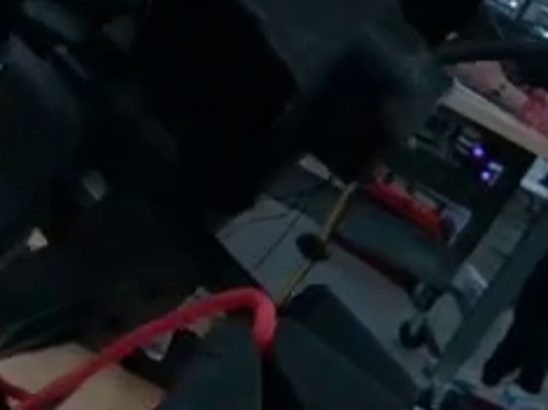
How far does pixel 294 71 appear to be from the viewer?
0.515 ft

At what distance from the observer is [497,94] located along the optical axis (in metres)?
2.59

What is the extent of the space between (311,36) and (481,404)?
2734 millimetres

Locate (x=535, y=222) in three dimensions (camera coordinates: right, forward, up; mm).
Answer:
(834, 2557, -59)

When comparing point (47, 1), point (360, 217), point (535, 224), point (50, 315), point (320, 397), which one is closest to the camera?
point (320, 397)

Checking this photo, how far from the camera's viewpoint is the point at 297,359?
0.09 meters

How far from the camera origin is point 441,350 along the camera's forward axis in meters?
2.85

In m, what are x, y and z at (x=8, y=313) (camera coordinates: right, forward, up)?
(-0.056, 0.154, -0.023)

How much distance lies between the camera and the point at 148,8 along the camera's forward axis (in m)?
0.17

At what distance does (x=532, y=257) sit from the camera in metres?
2.54

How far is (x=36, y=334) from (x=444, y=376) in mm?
2604

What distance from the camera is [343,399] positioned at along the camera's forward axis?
76mm

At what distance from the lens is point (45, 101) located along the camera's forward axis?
0.560 feet

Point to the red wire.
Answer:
[206, 306]

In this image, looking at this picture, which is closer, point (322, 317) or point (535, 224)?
point (322, 317)

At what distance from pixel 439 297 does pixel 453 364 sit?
510 millimetres

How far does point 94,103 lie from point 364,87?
0.213 ft

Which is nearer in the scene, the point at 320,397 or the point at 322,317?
the point at 320,397
